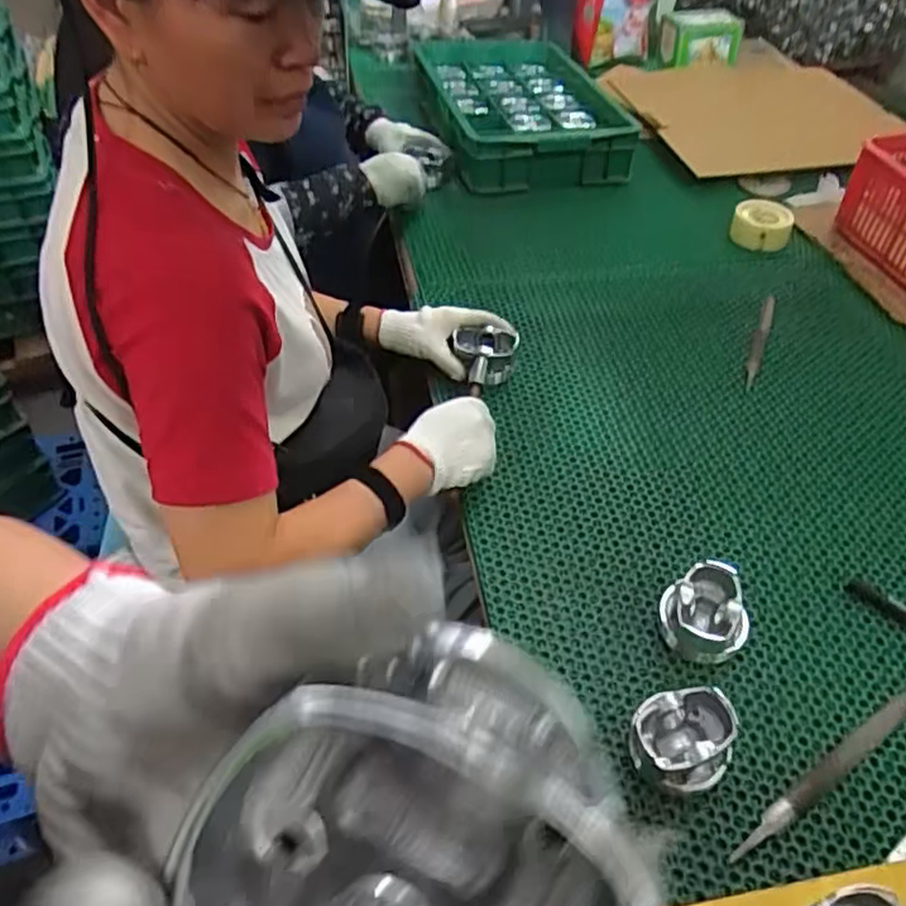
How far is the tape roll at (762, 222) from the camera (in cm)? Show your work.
Edge pixels: (729, 225), (794, 225)
Physical size parallel to the image plane ≈ 11.0 cm
Size in the image = 794 − 729 = 65 px
Focal length ≈ 710 px
Distance = focal length × physical size / size in the image = 710 × 11.0 / 65 = 120.2 cm
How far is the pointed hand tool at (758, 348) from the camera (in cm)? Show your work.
Edge pixels: (772, 294), (746, 388)
Physical size parallel to the image plane ≈ 14.0 cm
Size in the image = √((772 − 746)² + (388 − 294)²) = 98 px
Distance = focal length × physical size / size in the image = 710 × 14.0 / 98 = 101.4 cm
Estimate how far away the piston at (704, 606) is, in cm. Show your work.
Edge pixels: (705, 559), (705, 664)
Physical size parallel to the image plane ≈ 10.0 cm
Size in the image = 664 − 559 = 105 px
Distance = focal length × physical size / size in the image = 710 × 10.0 / 105 = 67.6 cm
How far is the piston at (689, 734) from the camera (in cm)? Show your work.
Edge pixels: (628, 734), (738, 734)
Physical size parallel to the image plane ≈ 9.2 cm
Size in the image = 738 − 628 = 110 px
Distance = focal length × physical size / size in the image = 710 × 9.2 / 110 = 59.4 cm
